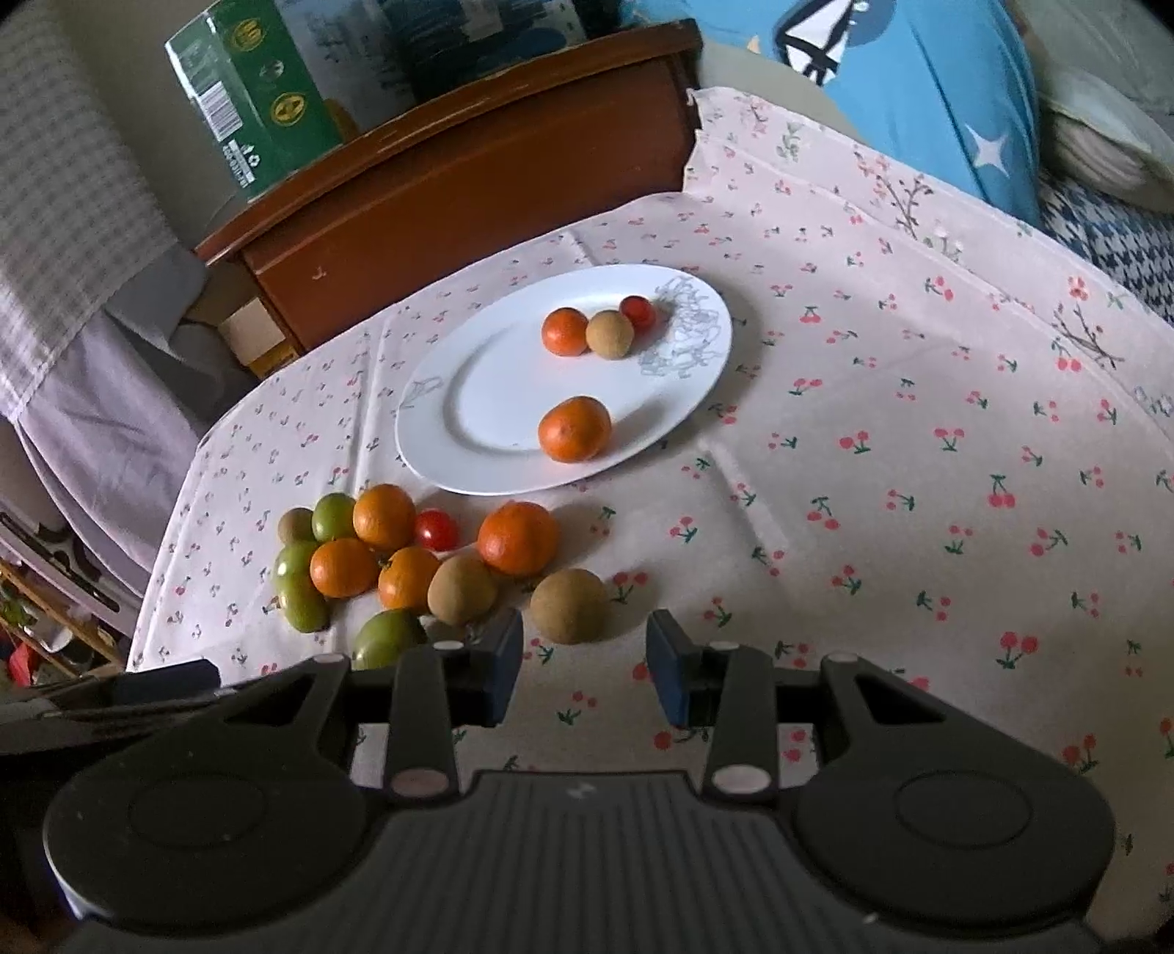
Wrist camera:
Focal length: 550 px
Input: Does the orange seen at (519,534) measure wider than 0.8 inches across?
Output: Yes.
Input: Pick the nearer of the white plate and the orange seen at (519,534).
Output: The orange.
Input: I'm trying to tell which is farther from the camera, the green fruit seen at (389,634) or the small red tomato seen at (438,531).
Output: The small red tomato.
